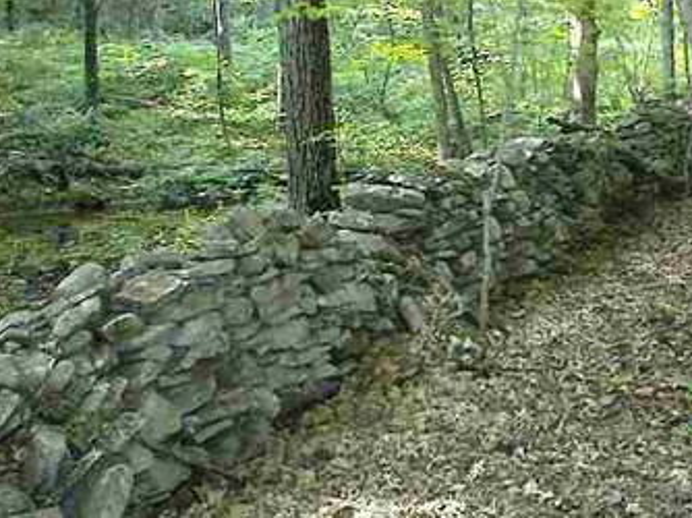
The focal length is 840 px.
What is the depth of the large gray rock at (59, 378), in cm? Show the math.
Opposite edges: (72, 360), (47, 392)
True span ≈ 17.2 cm
Apparent span = √((72 - 47)² + (392 - 360)²) = 41 px
Distance = focal length × true span / apparent span = 840 × 17.2 / 41 = 352.4 cm
